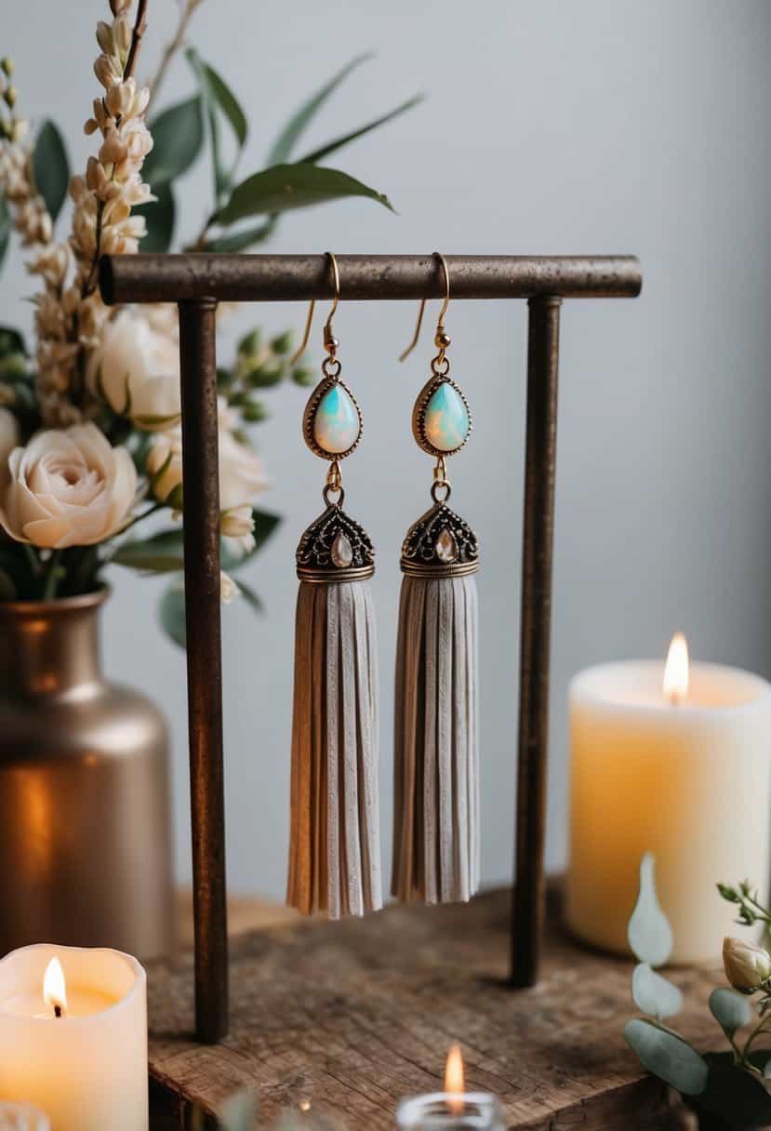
**Question:** What's the ornate metal tassel cap at (335, 549)'s width? Reply in plain English.
**Answer:** Around 1.2 cm across.

**Question:** In the real world, how long is the dangling earring at (332, 677)? Reply in plain English.
**Answer:** That's around 10.7 cm.

**Question:** How wide does the hand have to open to take the dangling earring at (332, 677)? Reply in plain English.
**Answer:** Looks like 1.2 cm.

**Question:** Need to know how long the opal teardrop stone at (445, 419) is before moving on. Reply in plain English.
**Answer:** My estimate is 1.1 cm.

